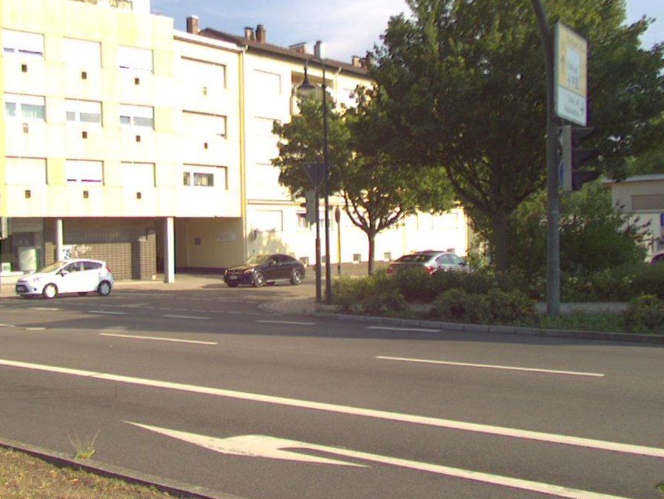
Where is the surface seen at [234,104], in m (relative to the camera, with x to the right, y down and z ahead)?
(-5.55, -7.96, 42.32)

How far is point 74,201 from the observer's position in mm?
33925

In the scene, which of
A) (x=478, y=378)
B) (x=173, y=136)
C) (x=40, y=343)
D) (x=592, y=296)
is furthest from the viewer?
(x=173, y=136)

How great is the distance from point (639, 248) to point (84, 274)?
18.6m

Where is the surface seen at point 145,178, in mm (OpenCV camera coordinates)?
(-9305, -3450, 36798)

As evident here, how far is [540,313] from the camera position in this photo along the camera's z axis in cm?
1508

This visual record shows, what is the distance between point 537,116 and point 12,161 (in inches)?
908

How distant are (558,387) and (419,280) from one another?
11.0 m

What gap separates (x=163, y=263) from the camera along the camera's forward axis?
45.7m

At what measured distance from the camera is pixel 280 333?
47.8ft

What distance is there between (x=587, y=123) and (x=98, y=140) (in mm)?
25131

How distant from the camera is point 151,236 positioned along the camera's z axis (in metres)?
39.1

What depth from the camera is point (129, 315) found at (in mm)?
19106

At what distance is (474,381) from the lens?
905cm

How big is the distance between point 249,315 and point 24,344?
283 inches

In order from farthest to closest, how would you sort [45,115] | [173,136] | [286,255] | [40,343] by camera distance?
[286,255], [173,136], [45,115], [40,343]

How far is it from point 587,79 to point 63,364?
11192mm

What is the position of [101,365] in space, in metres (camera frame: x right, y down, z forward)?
(-3.19, 1.56, 10.09)

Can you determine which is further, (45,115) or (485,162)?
(45,115)

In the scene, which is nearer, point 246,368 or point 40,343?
point 246,368

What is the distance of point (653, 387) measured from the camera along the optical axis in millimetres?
8716

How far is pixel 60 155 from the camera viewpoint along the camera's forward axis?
1317 inches
